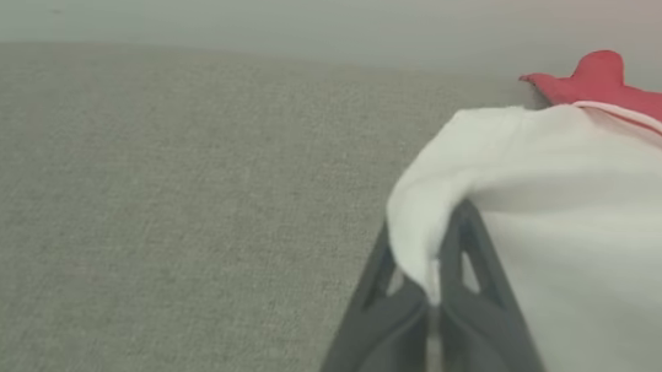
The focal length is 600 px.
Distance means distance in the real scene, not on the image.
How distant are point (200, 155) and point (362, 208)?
93 mm

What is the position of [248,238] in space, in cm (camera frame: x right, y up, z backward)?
(-3.6, -2.4, -28.3)

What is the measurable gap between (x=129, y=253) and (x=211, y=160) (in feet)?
0.23

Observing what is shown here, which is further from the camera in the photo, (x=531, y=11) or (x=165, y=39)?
(x=165, y=39)

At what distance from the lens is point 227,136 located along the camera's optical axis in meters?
0.35

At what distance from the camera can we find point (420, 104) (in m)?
0.38

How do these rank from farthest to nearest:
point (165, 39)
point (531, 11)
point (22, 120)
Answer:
point (165, 39)
point (531, 11)
point (22, 120)

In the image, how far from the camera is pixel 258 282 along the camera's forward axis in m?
0.26

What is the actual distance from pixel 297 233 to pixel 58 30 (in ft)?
1.48

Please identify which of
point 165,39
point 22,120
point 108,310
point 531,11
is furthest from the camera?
point 165,39

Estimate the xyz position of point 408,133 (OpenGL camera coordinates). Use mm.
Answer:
(45, 31, -352)

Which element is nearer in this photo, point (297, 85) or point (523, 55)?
point (297, 85)

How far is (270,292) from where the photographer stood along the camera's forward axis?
260 mm

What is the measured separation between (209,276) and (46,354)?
63mm

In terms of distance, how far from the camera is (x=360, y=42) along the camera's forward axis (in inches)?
22.88

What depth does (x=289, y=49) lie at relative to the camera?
597 mm

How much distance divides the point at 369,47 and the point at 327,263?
35.6 centimetres

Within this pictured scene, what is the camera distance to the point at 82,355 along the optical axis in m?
0.24

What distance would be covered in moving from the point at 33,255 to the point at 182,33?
1.205ft

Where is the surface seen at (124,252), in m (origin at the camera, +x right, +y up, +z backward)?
(-0.087, -0.028, -0.281)

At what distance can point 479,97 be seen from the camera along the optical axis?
0.39 meters

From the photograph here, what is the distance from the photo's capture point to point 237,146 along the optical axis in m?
0.34
